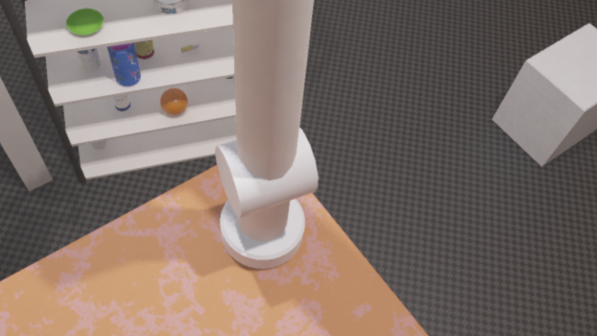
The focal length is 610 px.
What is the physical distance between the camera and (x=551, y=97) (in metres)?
1.844

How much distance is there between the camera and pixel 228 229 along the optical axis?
741mm

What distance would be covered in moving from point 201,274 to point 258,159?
22.5 centimetres

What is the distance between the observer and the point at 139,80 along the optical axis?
5.245ft

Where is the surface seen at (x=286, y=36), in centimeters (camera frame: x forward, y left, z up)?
(45.3, 0.9, 9.8)

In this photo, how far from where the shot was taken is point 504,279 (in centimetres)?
179.7

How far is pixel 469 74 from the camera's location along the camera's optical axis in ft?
7.269

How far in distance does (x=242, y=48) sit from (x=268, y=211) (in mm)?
245

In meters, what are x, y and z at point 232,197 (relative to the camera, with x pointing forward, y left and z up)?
(0.643, 0.070, -0.031)

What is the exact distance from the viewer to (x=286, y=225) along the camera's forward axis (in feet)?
2.446

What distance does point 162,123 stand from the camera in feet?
5.782

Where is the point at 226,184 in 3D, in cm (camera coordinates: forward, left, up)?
(65.9, 7.9, -1.8)

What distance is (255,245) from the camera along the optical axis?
0.733m

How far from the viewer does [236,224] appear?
74.6 centimetres

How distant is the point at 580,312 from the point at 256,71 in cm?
160.3

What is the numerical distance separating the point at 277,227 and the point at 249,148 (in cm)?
16.5
